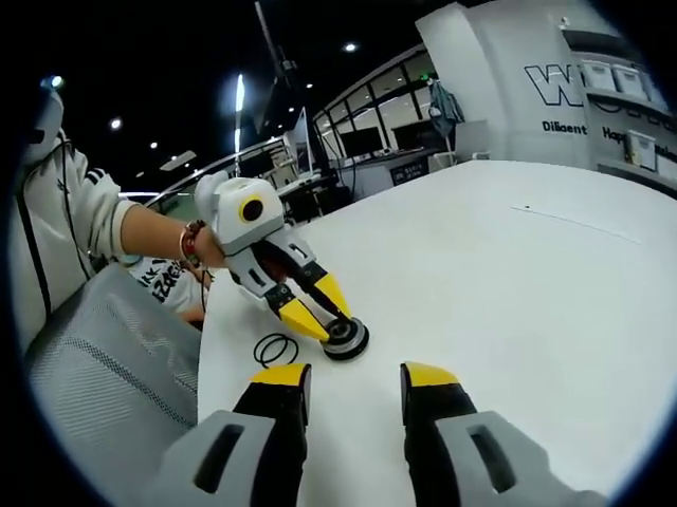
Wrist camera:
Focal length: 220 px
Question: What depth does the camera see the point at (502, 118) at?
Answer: 146cm

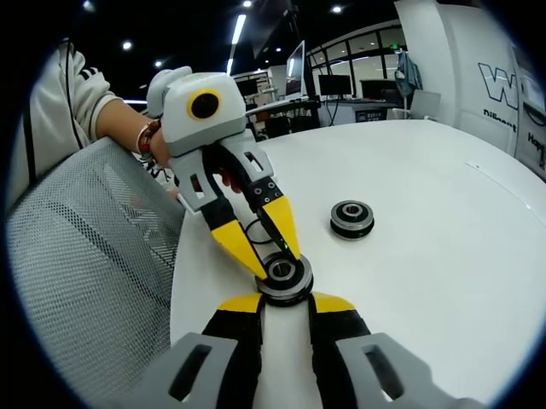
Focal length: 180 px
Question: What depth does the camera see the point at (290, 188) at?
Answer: 26cm

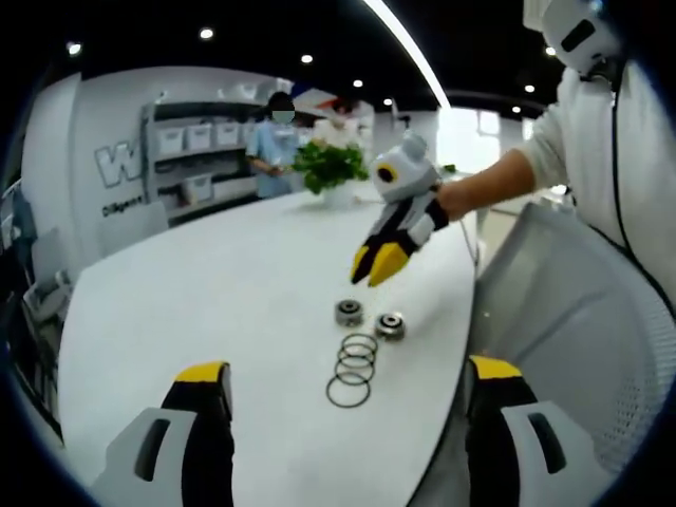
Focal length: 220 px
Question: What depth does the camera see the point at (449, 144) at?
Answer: 431cm

